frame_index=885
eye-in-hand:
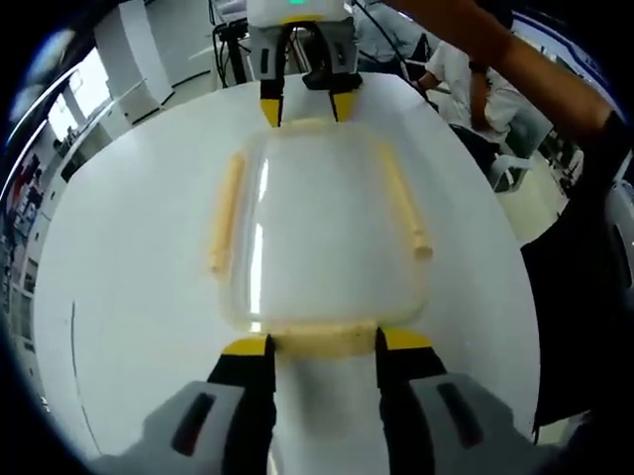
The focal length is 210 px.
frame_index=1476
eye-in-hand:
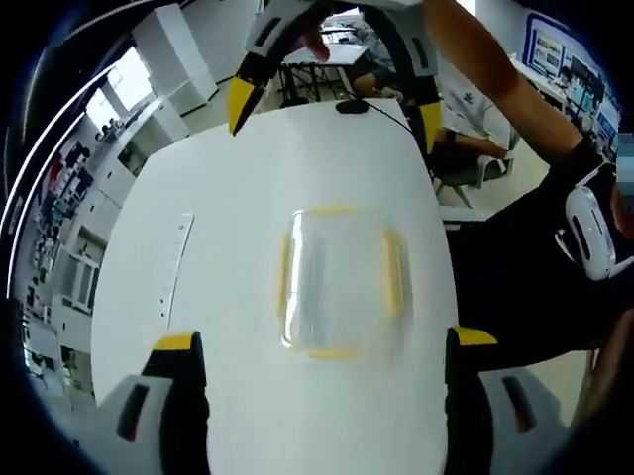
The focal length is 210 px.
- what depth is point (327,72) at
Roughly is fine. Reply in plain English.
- The depth of point (327,72) is 212 cm.
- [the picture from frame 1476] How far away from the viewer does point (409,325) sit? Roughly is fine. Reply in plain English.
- The camera sees point (409,325) at a depth of 28 cm.
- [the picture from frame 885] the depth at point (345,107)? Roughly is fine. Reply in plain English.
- The estimated depth of point (345,107) from the camera is 19 cm.
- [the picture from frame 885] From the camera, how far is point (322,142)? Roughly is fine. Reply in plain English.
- The depth at point (322,142) is 20 cm.
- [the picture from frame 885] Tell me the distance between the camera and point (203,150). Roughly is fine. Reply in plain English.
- From the lens, point (203,150) is about 21 cm away.
